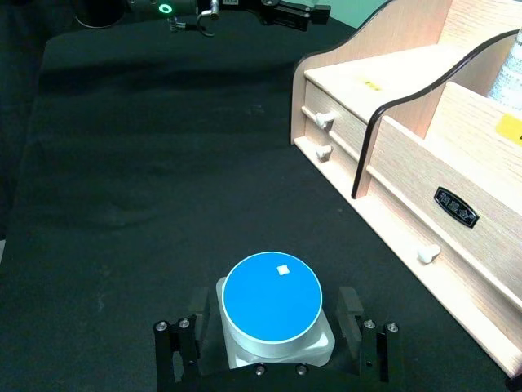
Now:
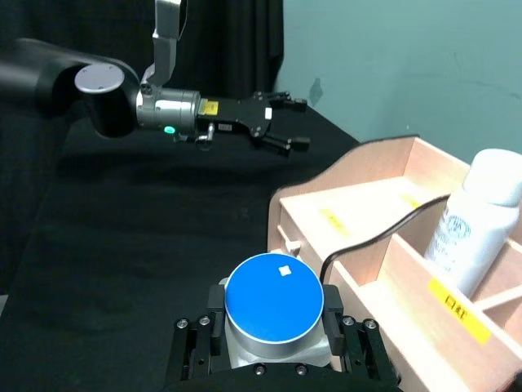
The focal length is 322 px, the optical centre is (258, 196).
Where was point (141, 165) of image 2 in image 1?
[134, 73]
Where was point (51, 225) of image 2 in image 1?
[47, 136]
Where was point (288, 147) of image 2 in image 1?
[307, 15]
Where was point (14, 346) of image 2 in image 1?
[32, 246]
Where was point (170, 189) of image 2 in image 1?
[172, 93]
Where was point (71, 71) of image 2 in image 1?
out of view
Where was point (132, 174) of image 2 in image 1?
[126, 82]
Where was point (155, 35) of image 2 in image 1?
out of view
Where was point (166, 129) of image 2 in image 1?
[162, 7]
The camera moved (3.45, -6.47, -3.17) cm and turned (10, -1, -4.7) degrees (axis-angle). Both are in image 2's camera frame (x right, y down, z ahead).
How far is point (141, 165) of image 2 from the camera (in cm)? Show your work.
Match in image 1: (134, 73)
Lens distortion: small
With the camera's turn undone = (134, 73) rotated by (-10, 1, 4.7) degrees = (154, 126)
Disparity in y = 126 - 165 = -39 px
Pixels from centre = 126 - 196 = -70 px
Depth = (focal length * move down - pixels from centre * move ahead) / disparity = (322 * (-6.47) - (-70) * (-3.17)) / (-39) = (-2083.34 - 221.9) / (-39) = -2305.24 / (-39) = 59.1 cm
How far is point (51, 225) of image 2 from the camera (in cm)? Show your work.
Match in image 1: (47, 136)
Lens distortion: small
With the camera's turn undone = (47, 136) rotated by (-10, 1, 4.7) degrees = (62, 177)
Disparity in y = 177 - 225 = -48 px
Pixels from centre = 177 - 196 = -19 px
Depth = (focal length * move down - pixels from centre * move ahead) / disparity = (322 * (-6.47) - (-19) * (-3.17)) / (-48) = (-2083.34 - 60.23) / (-48) = -2143.57 / (-48) = 44.7 cm
